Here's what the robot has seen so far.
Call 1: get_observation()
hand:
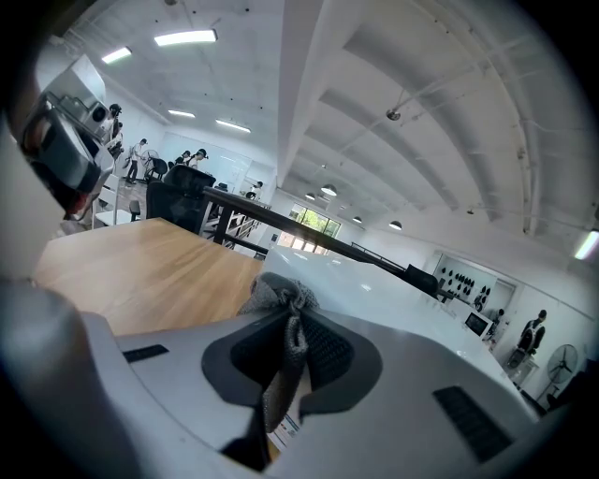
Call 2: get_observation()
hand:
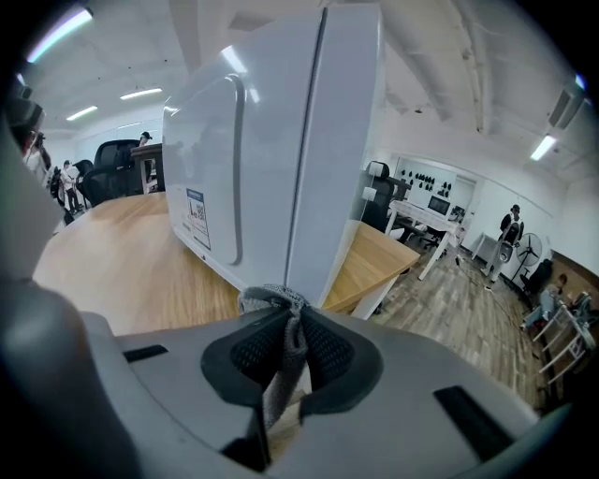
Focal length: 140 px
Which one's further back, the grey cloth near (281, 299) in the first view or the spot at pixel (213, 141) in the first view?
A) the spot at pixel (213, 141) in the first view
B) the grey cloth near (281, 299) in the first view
A)
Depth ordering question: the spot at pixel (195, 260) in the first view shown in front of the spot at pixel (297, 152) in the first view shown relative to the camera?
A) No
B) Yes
B)
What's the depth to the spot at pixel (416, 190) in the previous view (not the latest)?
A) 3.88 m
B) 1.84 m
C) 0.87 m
A)
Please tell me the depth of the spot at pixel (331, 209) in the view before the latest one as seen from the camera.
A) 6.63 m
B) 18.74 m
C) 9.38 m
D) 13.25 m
A)
